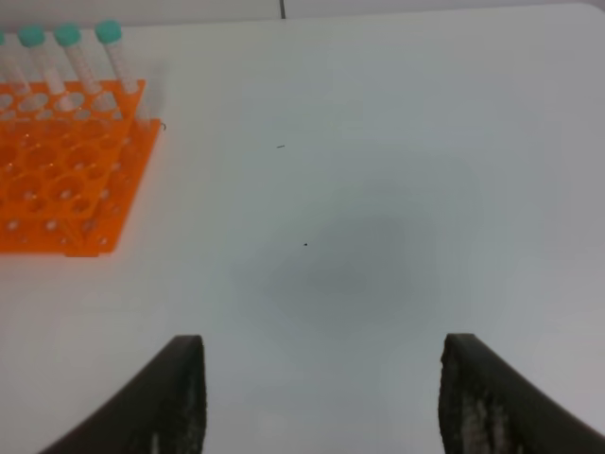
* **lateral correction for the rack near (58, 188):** left
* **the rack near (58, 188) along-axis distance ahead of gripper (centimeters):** 34.3
